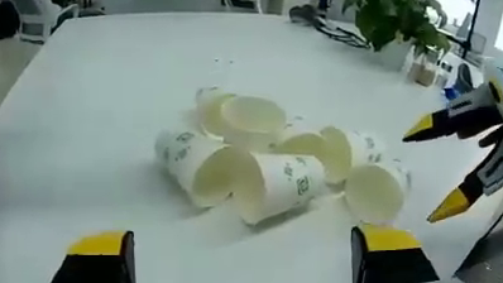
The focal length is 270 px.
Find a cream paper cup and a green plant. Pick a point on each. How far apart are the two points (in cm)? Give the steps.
Cream paper cup: at (199, 162), depth ≈ 25.3 cm
Green plant: at (389, 14), depth ≈ 69.2 cm
Difference across the image ≈ 60.4 cm
Depth difference = 69.2 − 25.3 = 43.9 cm
Distance = √(difference across the image² + depth difference²) = √(60.4² + 43.9²) = 74.7 cm
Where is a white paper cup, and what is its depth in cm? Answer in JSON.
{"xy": [274, 185], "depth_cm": 23.9}
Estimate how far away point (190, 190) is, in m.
0.252
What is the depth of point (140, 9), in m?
2.089
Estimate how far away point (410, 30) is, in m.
0.717
